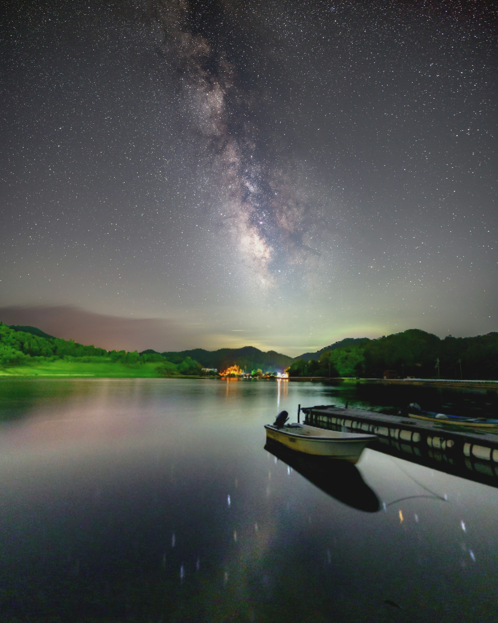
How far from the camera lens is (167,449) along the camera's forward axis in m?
24.2

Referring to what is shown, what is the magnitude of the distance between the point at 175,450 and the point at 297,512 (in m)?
14.2

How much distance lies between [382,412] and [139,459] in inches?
1023

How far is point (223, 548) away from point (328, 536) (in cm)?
339

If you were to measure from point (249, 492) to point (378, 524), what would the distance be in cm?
601

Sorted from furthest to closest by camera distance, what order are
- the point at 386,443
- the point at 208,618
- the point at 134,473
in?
the point at 386,443 → the point at 134,473 → the point at 208,618

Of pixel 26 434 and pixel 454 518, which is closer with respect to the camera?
pixel 454 518

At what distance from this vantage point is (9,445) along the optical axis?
24078 mm

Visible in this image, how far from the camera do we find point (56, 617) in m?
6.51

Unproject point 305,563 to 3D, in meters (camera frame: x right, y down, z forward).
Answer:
(1.54, 6.86, 8.38)

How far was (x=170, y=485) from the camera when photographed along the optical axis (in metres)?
15.5

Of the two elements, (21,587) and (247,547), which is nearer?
(21,587)

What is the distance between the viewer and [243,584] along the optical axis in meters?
7.52

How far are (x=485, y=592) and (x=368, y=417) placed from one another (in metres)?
19.5

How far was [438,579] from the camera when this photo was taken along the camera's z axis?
305 inches

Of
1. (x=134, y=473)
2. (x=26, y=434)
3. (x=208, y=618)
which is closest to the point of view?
(x=208, y=618)

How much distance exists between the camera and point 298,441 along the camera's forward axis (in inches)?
672

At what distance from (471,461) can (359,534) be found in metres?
11.9

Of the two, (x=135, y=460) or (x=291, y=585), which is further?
(x=135, y=460)

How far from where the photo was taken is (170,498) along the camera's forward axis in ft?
44.9

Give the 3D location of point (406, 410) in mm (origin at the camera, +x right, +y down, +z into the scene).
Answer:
(15589, 9731, 30406)

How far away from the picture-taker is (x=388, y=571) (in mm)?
8023

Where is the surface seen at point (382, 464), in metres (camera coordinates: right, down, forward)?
(7.95, 9.09, 18.30)
